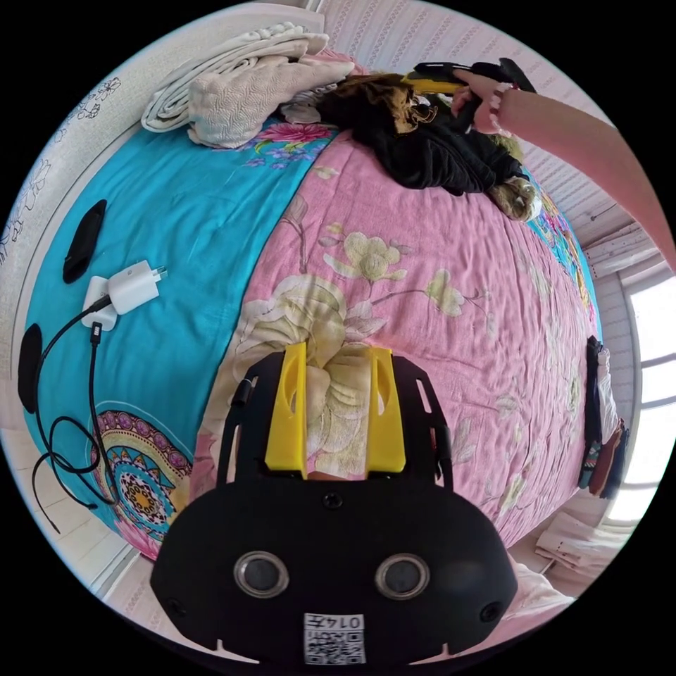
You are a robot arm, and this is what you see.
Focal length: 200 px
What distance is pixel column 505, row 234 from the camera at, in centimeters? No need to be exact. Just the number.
26

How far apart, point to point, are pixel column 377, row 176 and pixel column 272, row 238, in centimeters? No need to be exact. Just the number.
17

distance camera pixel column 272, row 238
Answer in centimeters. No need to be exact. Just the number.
16

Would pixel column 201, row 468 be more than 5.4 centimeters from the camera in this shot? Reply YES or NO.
YES

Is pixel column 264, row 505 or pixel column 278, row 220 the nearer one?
pixel column 264, row 505

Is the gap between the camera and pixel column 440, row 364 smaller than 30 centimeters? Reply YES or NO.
YES

